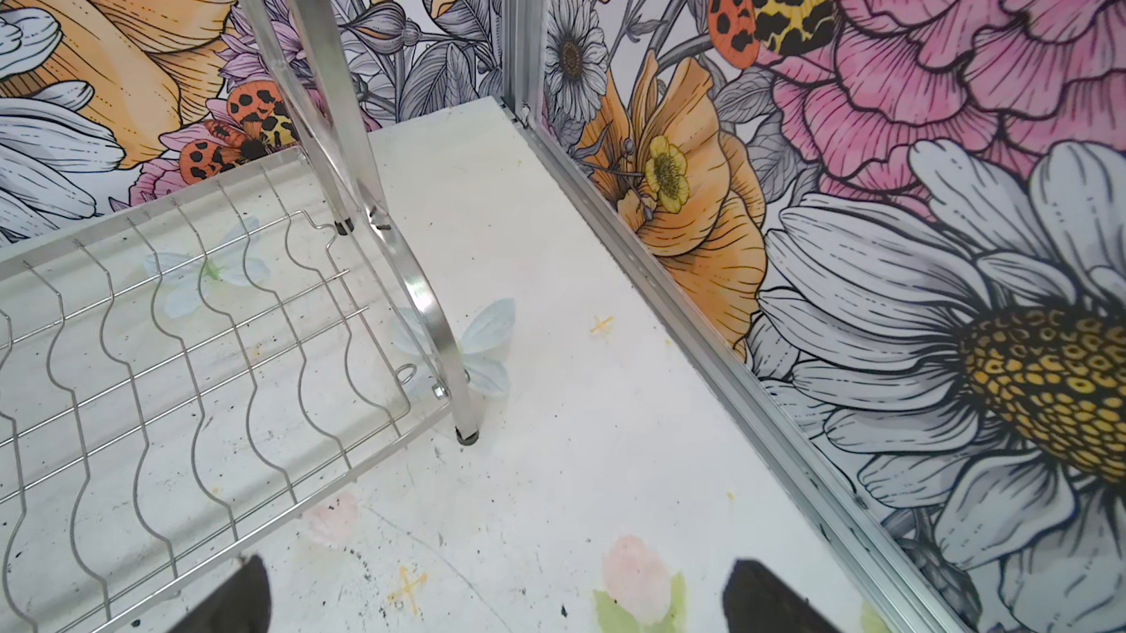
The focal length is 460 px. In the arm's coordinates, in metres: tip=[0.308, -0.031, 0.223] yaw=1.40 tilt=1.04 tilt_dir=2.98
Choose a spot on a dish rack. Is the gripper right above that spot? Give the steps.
Dish rack: at (135, 371)
Where the gripper would land: (502, 623)
Offset right in the image ≈ -0.289 m
Offset up in the image ≈ 0.164 m
Image right, in the arm's axes = (cos(yaw), sin(yaw)) = (cos(1.40), sin(1.40)) = (0.170, 0.985)
Image up, in the arm's axes = (-sin(yaw), cos(yaw)) = (-0.985, 0.170)
Move = offset right × image right + offset up × image up = -0.289 × (0.170, 0.985) + 0.164 × (-0.985, 0.170) = (-0.211, -0.257) m
Target = tip + move = (0.308, -0.031) + (-0.211, -0.257) = (0.097, -0.288) m
Length of the move = √((-0.211)² + (-0.257)²) = 0.333 m
Lined up (within 0.02 m)? 0.333 ≥ 0.02, so no
